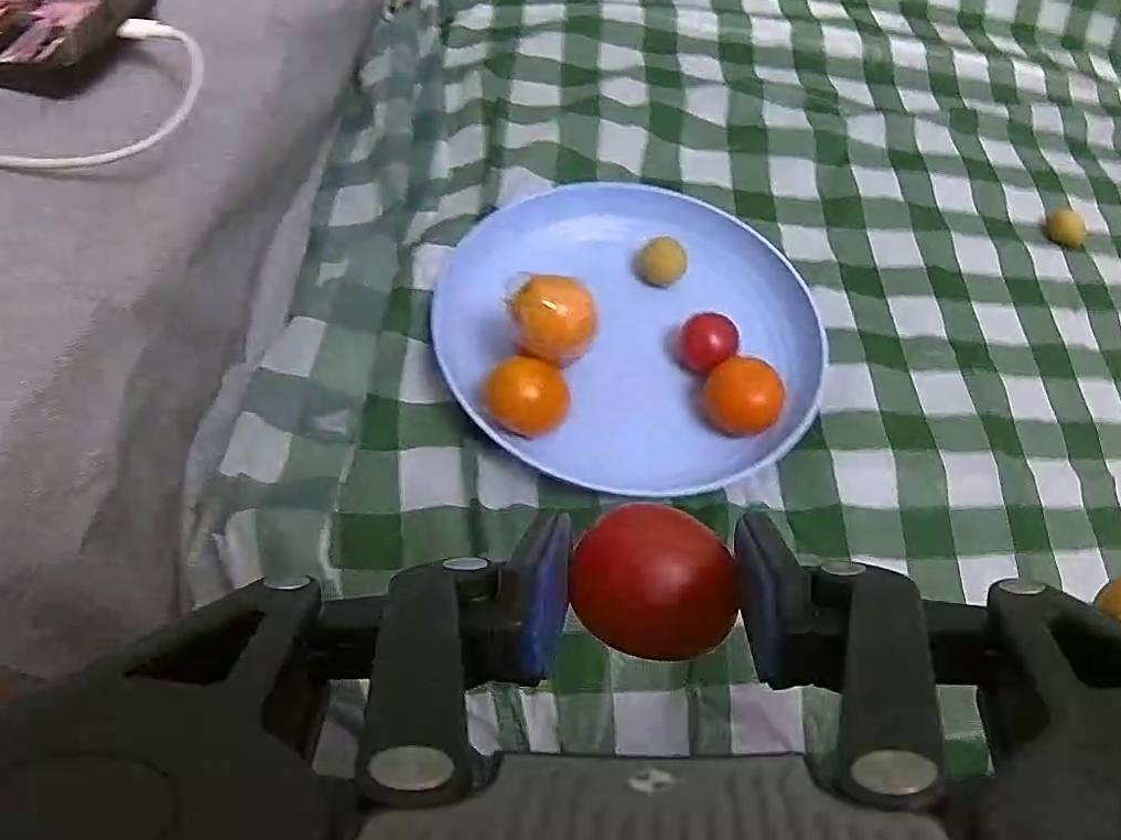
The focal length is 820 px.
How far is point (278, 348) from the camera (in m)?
0.335
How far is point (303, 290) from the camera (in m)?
0.377
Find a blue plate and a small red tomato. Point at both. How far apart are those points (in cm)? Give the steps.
Blue plate: pixel (603, 225), depth ≈ 45.3 cm
Small red tomato: pixel (709, 342), depth ≈ 39.5 cm
Gap across the image ≈ 8.4 cm
Depth gap = 45.3 − 39.5 = 5.8 cm
Straight-line distance = √(gap across the image² + depth gap²) = √(8.4² + 5.8²) = 10.2 cm
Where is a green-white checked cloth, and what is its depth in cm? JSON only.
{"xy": [901, 36], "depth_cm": 63.7}
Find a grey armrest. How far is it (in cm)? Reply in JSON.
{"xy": [74, 170], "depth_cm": 23.8}
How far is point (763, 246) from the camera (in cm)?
44.4
